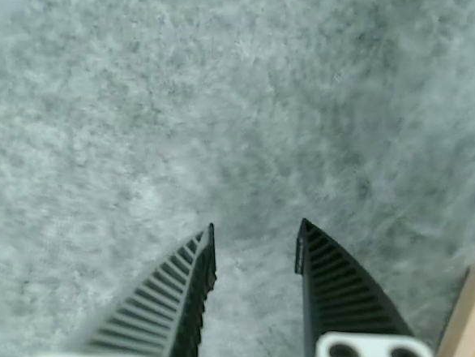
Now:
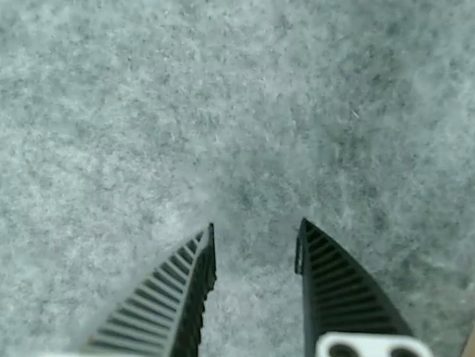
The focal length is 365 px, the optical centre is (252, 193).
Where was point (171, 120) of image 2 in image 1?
[142, 90]
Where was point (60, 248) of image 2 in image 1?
[37, 228]
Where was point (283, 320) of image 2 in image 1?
[267, 293]
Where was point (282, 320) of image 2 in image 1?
[266, 292]
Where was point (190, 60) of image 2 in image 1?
[160, 25]
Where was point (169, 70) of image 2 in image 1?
[139, 36]
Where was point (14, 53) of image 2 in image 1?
out of view
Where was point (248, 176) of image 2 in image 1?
[226, 147]
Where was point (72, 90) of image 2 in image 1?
[37, 62]
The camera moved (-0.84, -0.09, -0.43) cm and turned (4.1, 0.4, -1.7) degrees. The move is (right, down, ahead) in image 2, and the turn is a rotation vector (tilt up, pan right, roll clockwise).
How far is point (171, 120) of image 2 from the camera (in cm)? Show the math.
Match in image 1: (142, 90)
Lens distortion: small
With the camera's turn undone = (142, 90) rotated by (-4.1, -0.4, 1.7) degrees = (144, 114)
Shift in x = 144 - 171 = -27 px
Pixels from centre = 144 - 252 = -108 px
Depth = (focal length * move right - pixels from centre * move ahead) / shift = (365 * (-0.84) - (-108) * (-0.43)) / (-27) = (-306.6 - 46.44) / (-27) = -353.04 / (-27) = 13.1 cm
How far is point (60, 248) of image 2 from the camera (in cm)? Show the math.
Match in image 1: (37, 228)
Lens distortion: small
With the camera's turn undone = (37, 228) rotated by (-4.1, -0.4, 1.7) degrees = (30, 248)
Shift in x = 30 - 60 = -30 px
Pixels from centre = 30 - 252 = -222 px
Depth = (focal length * move right - pixels from centre * move ahead) / shift = (365 * (-0.84) - (-222) * (-0.43)) / (-30) = (-306.6 - 95.46) / (-30) = -402.06 / (-30) = 13.4 cm
